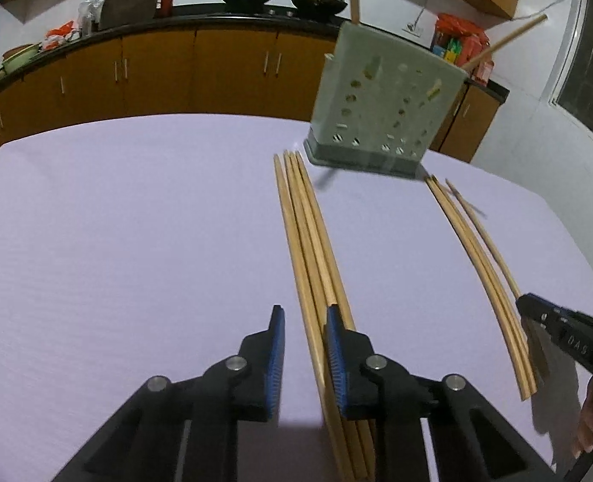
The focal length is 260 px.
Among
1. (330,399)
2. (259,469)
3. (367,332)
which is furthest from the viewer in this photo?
(367,332)

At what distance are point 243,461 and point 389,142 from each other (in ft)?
0.933

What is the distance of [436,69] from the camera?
178 mm

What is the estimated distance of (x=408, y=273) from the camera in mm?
183

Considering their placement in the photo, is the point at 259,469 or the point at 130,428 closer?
the point at 130,428

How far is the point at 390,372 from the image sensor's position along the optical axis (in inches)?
2.79

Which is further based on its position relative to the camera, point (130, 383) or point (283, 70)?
point (283, 70)

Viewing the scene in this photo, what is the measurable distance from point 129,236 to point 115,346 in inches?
3.18

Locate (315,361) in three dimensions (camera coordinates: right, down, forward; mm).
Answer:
(10, 63, 127)

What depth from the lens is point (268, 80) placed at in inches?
43.88

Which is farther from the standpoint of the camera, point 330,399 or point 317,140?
point 317,140

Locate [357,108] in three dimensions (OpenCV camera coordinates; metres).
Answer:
(0.055, -0.122, 0.213)

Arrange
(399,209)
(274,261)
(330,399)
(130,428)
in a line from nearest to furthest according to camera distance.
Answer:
1. (130,428)
2. (330,399)
3. (274,261)
4. (399,209)

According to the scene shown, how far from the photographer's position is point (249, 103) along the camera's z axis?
1192 millimetres

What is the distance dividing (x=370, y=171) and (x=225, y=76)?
115.0 cm

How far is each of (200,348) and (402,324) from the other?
0.123 meters

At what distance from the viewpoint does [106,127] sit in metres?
0.255

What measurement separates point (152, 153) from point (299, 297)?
0.207 meters

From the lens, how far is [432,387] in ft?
0.213

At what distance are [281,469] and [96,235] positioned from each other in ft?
0.625

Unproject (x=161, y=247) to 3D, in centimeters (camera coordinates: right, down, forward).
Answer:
(-9.0, 0.4, 15.8)

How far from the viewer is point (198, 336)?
12.6 cm

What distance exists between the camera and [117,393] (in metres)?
0.093
